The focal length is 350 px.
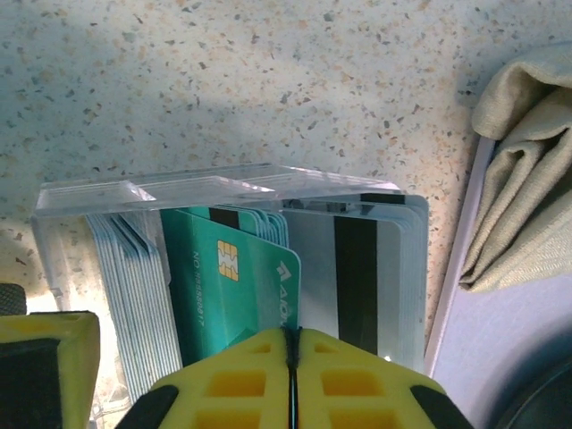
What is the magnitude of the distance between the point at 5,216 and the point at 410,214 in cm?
14.7

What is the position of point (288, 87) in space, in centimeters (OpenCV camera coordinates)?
(0.0, -5.4, 14.5)

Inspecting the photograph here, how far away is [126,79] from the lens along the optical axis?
131 millimetres

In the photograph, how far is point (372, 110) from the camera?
15.5 centimetres

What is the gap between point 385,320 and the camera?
0.315ft

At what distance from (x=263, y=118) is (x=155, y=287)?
83mm

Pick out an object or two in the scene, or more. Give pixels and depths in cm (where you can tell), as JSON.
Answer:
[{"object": "clear rack", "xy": [206, 188]}, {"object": "teal card", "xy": [234, 286], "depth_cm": 10.2}, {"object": "white striped card", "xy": [357, 269], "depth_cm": 9.5}, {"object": "credit cards", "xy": [269, 234], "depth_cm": 9.5}]

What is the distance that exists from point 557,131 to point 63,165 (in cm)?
18.8

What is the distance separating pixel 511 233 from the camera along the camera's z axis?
5.87 inches

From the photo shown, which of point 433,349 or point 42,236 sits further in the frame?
point 433,349

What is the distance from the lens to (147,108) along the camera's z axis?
135mm

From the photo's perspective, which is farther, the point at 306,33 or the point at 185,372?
the point at 306,33

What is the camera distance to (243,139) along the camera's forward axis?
0.15m

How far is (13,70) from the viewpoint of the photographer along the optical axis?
0.12 meters

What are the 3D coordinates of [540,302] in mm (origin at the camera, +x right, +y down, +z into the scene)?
(145, 49, 199)

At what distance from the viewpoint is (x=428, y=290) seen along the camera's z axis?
185 mm

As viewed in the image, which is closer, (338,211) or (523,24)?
(338,211)

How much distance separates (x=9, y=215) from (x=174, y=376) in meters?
0.11
